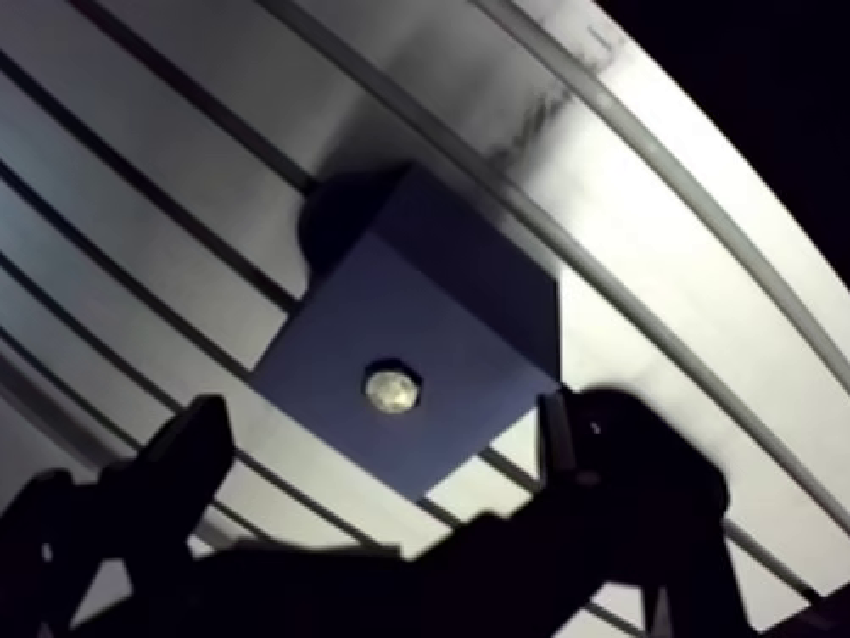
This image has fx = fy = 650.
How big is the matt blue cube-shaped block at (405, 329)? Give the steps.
Physical size: about 9.6 cm
Endpoints: (322, 437), (488, 224)
Size in the image = sqrt((488 - 322)^2 + (437 - 224)^2) = 270 px
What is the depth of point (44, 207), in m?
0.259
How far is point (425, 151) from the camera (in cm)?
23.3
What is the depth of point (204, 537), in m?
0.365
